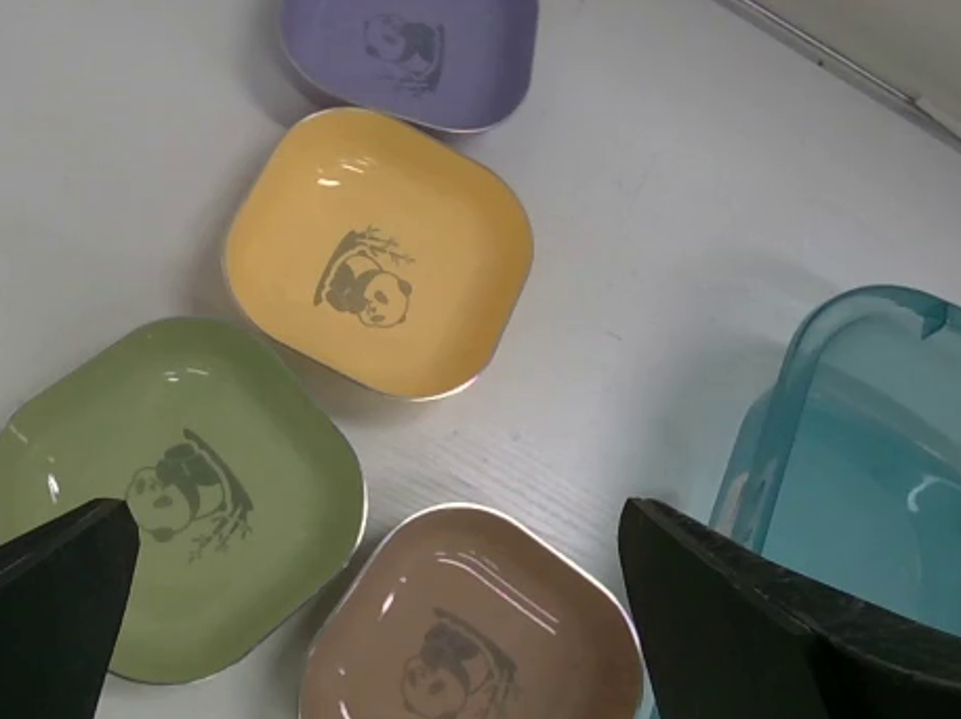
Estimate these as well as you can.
Horizontal position check: is the green plate at <186, 421> right or left of the purple plate at <411, 11> in the image? Left.
In the image, should the purple plate at <411, 11> move up or down to reach the green plate at <186, 421>? Down.
